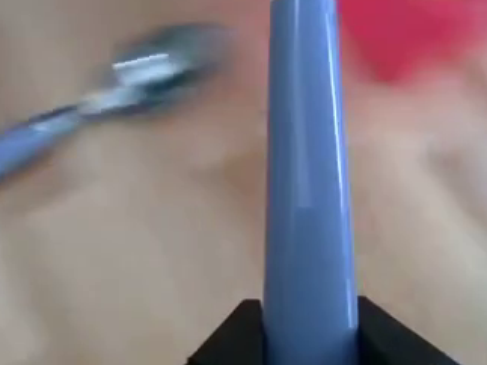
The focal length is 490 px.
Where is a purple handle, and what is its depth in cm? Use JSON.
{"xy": [311, 314], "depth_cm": 8.6}
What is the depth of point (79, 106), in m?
0.208
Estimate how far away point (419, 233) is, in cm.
22.0
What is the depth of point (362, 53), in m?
0.235
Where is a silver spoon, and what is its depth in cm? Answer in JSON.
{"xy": [160, 68], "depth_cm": 20.7}
